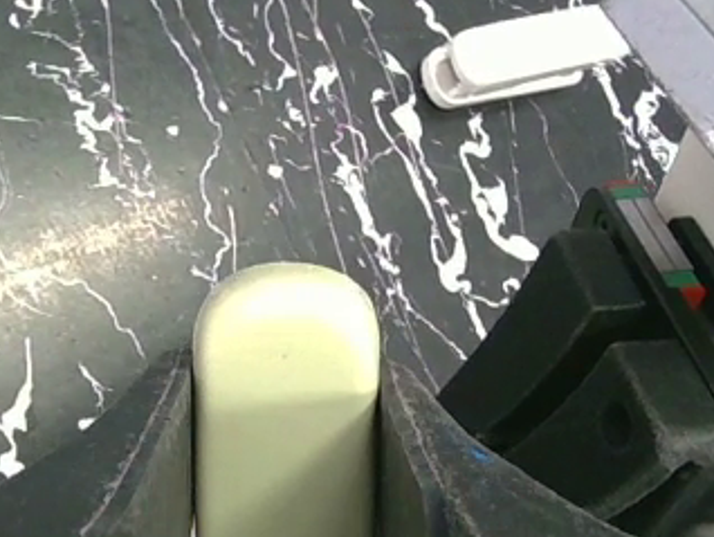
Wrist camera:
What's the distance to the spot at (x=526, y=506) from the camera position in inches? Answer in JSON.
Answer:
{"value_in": 3.3}
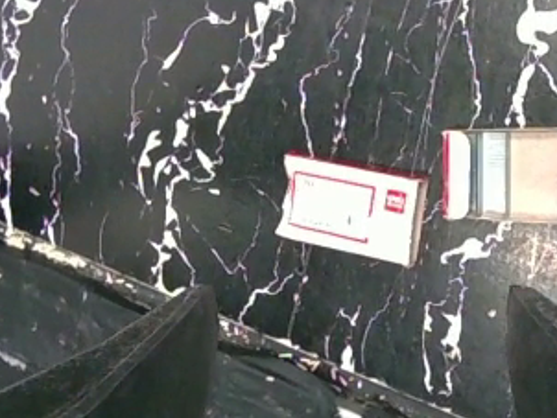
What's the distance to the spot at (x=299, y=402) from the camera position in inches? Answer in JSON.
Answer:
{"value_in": 14.8}
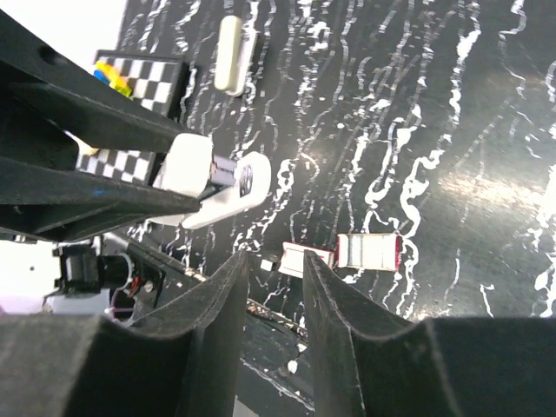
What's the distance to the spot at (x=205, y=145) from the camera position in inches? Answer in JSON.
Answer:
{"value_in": 6.5}
